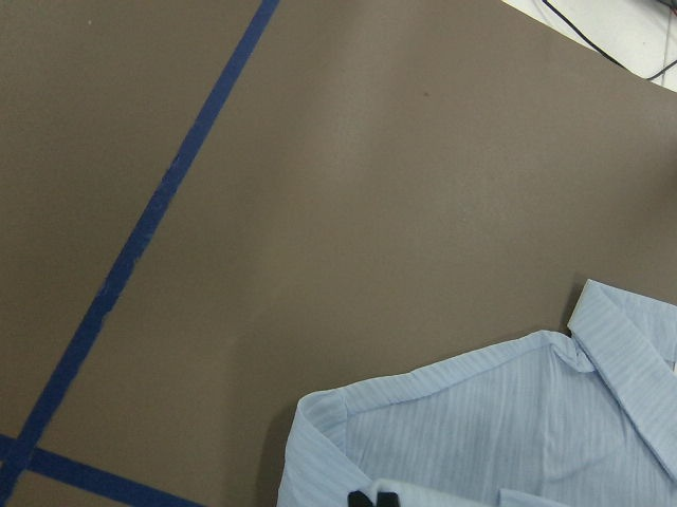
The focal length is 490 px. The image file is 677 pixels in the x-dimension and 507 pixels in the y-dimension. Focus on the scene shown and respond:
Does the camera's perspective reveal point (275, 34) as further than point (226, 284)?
Yes

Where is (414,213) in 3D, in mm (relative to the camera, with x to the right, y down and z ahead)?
(47, -27, 308)

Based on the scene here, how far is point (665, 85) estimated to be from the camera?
22.57 inches

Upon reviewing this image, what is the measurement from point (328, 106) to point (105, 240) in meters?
0.155

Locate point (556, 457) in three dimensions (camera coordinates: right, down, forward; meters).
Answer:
(0.126, 0.117, 0.285)

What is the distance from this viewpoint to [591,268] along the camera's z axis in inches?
13.14

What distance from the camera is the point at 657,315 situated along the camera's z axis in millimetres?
338

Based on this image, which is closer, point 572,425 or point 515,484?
point 515,484

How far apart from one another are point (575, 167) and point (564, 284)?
92mm

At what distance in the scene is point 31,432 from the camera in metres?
0.221

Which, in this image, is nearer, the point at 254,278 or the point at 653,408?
the point at 254,278

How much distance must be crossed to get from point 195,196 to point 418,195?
136mm

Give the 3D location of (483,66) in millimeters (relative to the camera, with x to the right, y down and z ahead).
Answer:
(106, -139, 359)

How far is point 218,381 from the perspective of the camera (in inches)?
9.78

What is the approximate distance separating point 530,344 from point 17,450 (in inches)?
10.87

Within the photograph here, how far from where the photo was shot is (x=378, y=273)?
0.290m

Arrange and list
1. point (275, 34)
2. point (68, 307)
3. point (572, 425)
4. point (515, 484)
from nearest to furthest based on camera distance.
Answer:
point (68, 307), point (515, 484), point (572, 425), point (275, 34)

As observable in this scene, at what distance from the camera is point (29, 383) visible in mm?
226

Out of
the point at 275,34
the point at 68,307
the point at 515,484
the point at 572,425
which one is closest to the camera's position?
the point at 68,307

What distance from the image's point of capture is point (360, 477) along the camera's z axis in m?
0.236

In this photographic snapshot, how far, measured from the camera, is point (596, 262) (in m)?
0.336

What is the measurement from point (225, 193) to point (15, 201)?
10.4 centimetres

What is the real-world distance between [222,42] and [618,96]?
0.306 meters
